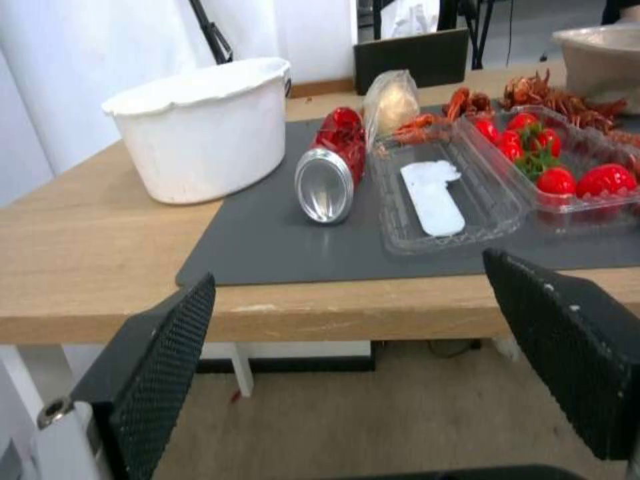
distance from camera to point (453, 138)? Roughly is fine. 16 inches
distance from camera to point (447, 457)? Roughly is fine. 35 inches
distance from camera to point (107, 29)? Roughly is fine. 33 inches
